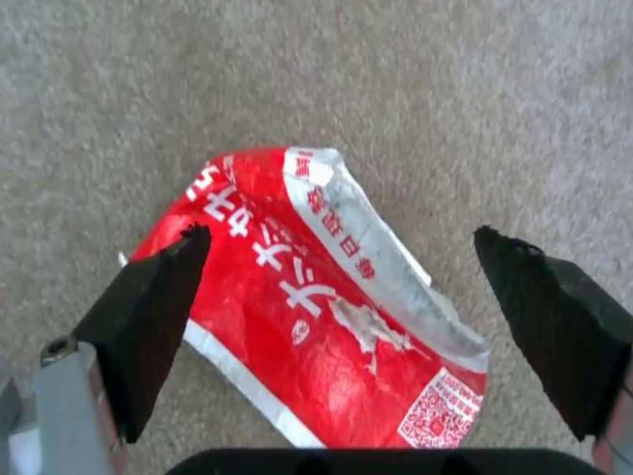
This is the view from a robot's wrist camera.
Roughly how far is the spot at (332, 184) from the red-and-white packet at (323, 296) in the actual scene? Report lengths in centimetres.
5.0 centimetres.
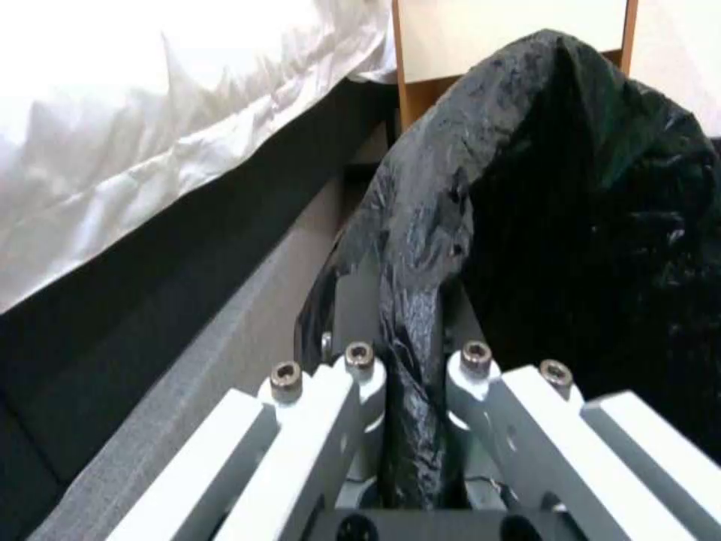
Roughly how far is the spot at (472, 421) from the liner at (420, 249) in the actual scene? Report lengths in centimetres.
3.8 centimetres.
